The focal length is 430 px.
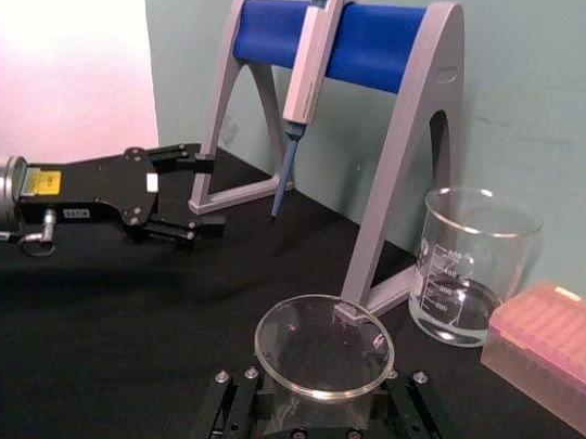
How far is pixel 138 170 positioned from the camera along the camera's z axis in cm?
35.2

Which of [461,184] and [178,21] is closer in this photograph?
[461,184]

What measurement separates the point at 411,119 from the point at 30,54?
0.862 m

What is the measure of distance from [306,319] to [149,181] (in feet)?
0.762

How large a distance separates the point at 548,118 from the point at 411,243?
0.689 feet

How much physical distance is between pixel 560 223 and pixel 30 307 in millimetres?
486

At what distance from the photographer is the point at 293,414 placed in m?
0.137

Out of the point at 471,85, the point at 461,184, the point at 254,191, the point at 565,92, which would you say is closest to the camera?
the point at 565,92

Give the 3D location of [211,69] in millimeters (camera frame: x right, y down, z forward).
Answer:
(-154, -283, 798)

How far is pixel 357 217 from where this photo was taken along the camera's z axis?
0.579 metres

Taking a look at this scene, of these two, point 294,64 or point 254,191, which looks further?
point 254,191

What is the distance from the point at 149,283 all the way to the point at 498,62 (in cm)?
39.6

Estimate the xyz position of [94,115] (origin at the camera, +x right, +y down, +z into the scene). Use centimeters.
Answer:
(-45.9, -24.2, 98.5)

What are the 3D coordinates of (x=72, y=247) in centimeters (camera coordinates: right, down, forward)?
(-25.2, 3.2, 48.9)

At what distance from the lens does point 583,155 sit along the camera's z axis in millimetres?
344

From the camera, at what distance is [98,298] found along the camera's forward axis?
414 millimetres

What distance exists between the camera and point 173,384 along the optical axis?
32.9 centimetres

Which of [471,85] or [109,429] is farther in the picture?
[471,85]

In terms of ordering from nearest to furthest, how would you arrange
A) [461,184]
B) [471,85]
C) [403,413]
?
[403,413]
[471,85]
[461,184]

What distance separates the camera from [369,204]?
364 mm

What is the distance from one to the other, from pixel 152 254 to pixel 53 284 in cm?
10.1

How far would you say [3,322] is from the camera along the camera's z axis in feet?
1.244

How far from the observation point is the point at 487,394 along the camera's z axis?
0.334 m
